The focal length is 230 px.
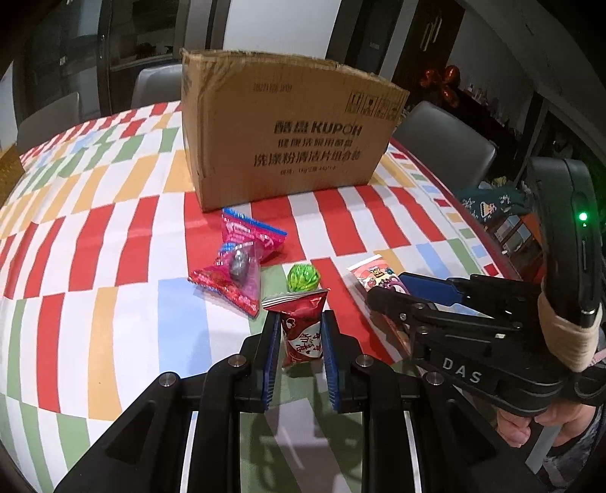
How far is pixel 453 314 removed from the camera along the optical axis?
0.340ft

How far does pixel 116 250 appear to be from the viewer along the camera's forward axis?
0.561 ft

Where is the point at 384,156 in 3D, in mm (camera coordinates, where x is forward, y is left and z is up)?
(409, -167, 202)

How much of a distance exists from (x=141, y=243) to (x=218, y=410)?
190mm

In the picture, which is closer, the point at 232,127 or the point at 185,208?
the point at 232,127

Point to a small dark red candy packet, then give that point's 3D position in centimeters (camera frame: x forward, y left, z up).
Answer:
[301, 334], at (11.7, -0.1, -3.9)

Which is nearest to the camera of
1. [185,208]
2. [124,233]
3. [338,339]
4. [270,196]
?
[338,339]

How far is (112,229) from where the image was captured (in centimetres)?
18.4

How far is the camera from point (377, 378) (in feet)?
0.224

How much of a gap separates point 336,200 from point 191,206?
0.553 feet

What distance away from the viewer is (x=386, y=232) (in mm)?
259

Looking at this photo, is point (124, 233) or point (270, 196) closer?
point (124, 233)

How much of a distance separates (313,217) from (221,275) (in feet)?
0.411

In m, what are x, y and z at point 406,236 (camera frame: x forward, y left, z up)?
(0.264, -0.129, 0.027)

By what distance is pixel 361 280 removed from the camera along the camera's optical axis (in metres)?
0.172

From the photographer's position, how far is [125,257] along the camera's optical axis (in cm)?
17.0

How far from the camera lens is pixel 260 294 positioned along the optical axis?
0.177 m

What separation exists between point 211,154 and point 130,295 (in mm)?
135
